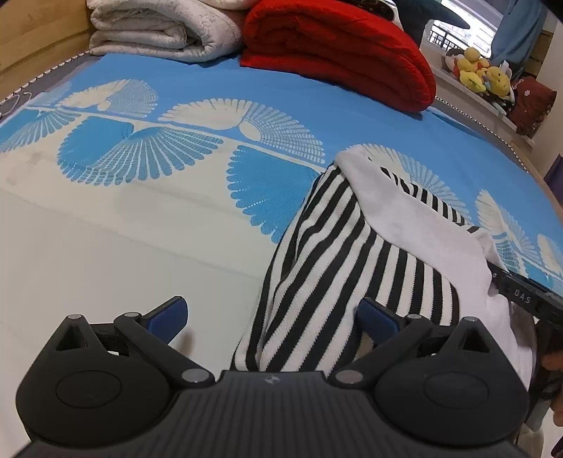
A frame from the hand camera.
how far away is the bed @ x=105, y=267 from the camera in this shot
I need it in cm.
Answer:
Roughly 21.7cm.
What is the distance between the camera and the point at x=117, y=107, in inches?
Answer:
Its depth is about 15.6in.
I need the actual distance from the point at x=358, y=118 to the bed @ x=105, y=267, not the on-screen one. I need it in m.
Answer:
It's about 0.566m.
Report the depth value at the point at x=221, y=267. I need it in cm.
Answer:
Approximately 24.5cm.
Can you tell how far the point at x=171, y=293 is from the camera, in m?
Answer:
About 0.218m.
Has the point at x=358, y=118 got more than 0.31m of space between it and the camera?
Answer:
yep
